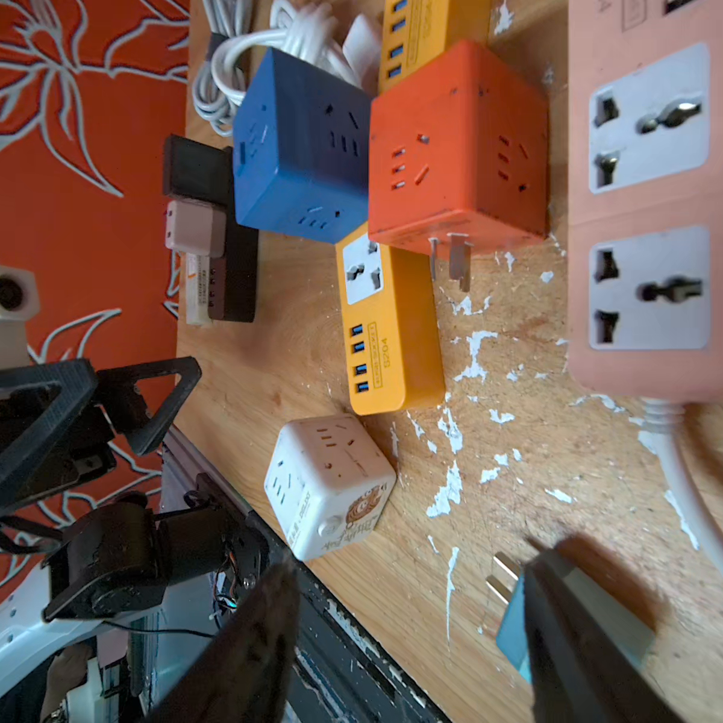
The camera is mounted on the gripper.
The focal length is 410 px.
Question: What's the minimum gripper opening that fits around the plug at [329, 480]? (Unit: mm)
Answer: The plug at [329, 480]: about 74 mm.

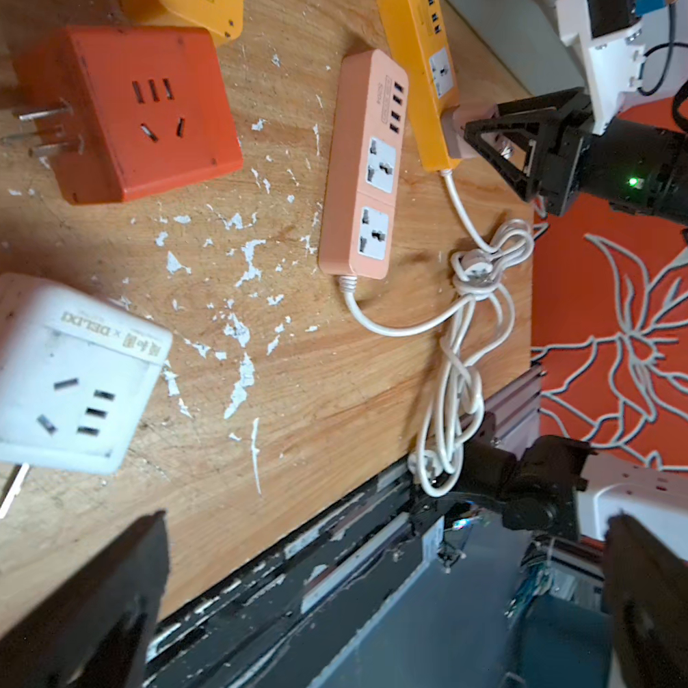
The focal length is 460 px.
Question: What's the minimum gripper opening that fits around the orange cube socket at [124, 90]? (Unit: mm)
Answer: The orange cube socket at [124, 90]: about 79 mm.

